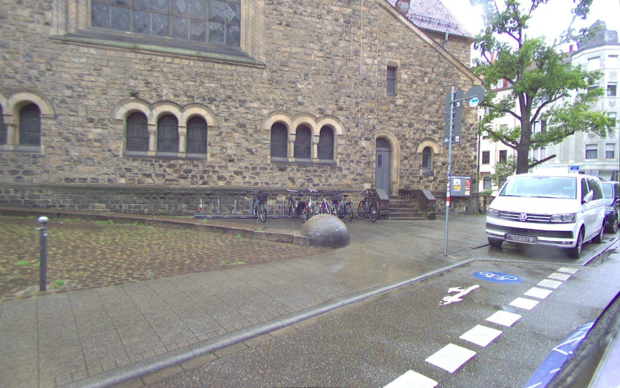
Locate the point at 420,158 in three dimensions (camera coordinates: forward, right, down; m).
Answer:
(16.01, 5.75, -1.51)

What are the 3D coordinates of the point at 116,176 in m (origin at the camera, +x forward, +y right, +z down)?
(11.34, -6.71, -0.49)

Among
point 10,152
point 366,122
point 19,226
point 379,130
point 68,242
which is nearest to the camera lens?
point 68,242

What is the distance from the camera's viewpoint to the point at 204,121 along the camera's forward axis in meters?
12.6

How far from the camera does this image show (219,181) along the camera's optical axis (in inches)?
486

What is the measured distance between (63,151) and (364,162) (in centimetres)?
1124

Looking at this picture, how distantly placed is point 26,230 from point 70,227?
92 cm

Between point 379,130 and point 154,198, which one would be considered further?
point 379,130

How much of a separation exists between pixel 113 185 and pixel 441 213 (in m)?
14.6

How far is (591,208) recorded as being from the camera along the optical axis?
7675 millimetres

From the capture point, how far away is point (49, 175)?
425 inches

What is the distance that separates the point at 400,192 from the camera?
15.6 meters

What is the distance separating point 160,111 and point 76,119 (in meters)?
2.66

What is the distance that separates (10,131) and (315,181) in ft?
34.8

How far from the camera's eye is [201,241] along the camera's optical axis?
7440 mm

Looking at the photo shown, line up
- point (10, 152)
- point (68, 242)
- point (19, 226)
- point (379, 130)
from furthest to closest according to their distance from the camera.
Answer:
point (379, 130)
point (10, 152)
point (19, 226)
point (68, 242)

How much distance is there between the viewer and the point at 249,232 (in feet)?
26.9

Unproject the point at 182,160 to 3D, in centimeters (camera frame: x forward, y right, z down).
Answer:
(1198, -459, -107)

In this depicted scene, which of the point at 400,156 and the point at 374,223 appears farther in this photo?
the point at 400,156

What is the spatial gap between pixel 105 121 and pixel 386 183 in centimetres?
1203

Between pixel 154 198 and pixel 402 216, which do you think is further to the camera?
pixel 402 216

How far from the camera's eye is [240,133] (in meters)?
12.5

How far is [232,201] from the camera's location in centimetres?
1238
